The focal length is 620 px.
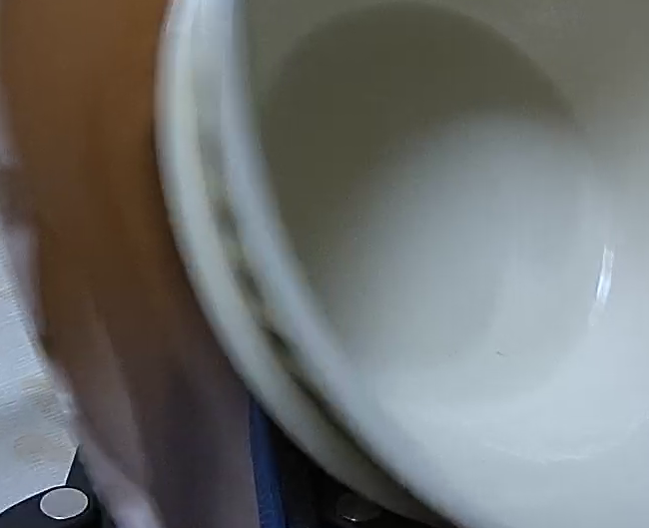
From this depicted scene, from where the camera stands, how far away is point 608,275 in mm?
123

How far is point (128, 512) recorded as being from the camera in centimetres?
6.9

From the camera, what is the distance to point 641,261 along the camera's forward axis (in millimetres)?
119

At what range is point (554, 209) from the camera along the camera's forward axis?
12.4cm

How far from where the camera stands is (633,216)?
0.400ft

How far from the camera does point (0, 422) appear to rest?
0.097 meters

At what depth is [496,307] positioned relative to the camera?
0.383 ft

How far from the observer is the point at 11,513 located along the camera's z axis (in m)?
0.068

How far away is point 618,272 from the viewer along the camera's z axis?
4.78 inches
